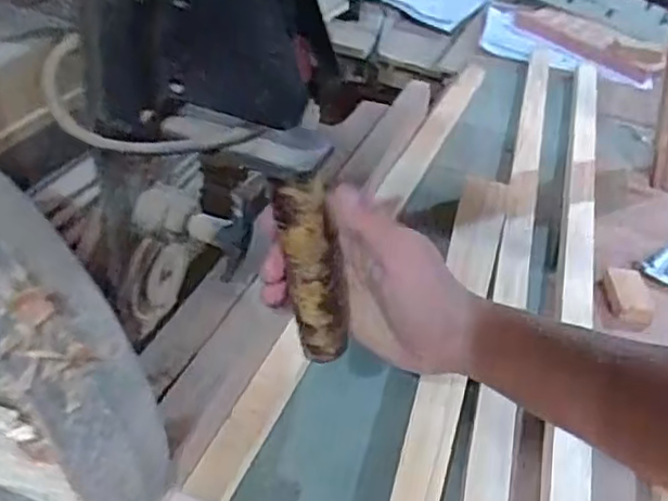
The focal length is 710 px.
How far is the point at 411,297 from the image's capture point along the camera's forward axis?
42.9cm

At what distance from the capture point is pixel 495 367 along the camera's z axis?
43.2cm

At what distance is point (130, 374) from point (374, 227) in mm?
167

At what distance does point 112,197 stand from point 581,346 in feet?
0.96

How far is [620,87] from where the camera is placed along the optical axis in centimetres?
122.4

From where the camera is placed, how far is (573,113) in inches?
49.75

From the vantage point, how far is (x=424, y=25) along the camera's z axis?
141.5 centimetres

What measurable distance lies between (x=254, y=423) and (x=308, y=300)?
6.95 inches

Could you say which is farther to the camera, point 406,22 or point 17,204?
point 406,22

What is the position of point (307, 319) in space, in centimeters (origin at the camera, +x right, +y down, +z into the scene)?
(-1.7, 4.3, 44.6)

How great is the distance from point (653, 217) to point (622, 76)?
0.41 metres

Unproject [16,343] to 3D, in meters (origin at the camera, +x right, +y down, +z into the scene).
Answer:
(-0.115, 0.034, 0.260)

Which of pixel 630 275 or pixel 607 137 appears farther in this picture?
pixel 607 137

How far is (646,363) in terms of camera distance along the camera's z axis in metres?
0.41

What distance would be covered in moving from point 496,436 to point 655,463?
12.5 cm

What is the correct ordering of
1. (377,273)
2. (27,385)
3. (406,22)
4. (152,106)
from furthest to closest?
(406,22), (377,273), (152,106), (27,385)

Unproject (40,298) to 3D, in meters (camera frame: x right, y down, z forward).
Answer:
(-0.111, 0.018, 0.269)

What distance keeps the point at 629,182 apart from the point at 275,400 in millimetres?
618

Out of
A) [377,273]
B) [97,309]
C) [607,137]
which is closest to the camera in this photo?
[97,309]

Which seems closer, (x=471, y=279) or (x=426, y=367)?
(x=426, y=367)

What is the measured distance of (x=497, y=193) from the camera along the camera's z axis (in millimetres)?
829

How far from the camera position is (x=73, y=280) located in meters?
0.29

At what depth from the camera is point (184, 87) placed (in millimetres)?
377
